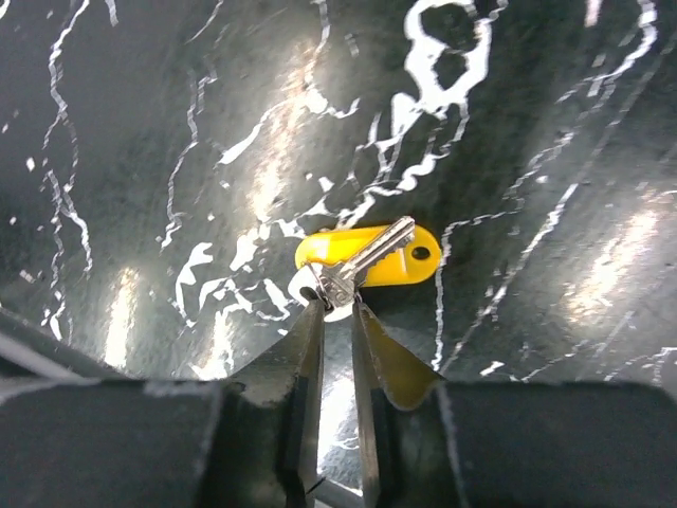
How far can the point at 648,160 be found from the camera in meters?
0.11

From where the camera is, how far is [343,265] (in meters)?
0.14

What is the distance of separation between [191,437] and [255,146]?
11.9cm

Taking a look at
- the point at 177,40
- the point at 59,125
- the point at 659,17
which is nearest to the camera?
the point at 659,17

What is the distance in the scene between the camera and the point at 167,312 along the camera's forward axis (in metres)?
0.17

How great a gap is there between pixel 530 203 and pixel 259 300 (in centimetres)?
10.1

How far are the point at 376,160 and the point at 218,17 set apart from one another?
0.07 m

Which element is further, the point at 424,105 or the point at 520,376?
the point at 520,376

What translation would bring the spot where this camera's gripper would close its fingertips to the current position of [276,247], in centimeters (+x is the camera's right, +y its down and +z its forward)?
(-2.2, -2.3, 0.1)

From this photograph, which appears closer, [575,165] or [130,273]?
[575,165]

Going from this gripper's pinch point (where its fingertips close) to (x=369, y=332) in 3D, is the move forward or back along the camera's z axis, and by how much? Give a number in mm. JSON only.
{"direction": "back", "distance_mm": 38}

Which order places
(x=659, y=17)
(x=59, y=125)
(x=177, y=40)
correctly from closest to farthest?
(x=659, y=17)
(x=177, y=40)
(x=59, y=125)

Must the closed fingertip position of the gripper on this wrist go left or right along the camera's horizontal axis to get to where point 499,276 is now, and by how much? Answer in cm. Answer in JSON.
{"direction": "right", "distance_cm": 5.3}

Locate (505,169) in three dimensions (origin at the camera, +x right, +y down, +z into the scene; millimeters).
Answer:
(48, -26, 123)

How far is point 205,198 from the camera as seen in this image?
14.9cm

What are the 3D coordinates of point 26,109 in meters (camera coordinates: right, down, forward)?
(-0.118, -0.056, 0.153)

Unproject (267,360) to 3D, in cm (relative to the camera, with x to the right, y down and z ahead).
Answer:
(-1.7, 2.3, 9.2)

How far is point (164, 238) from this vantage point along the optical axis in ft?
0.52

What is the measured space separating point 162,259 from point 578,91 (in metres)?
0.15

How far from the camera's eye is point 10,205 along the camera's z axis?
0.17 m

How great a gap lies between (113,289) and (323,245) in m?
0.10

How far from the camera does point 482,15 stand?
11.0 centimetres

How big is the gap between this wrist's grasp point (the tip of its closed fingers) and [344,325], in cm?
0.9

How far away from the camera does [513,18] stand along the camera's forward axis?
0.11m

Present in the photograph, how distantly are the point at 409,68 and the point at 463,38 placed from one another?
16 mm

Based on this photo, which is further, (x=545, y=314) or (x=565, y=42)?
(x=545, y=314)

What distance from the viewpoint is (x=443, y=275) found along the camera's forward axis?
0.457ft
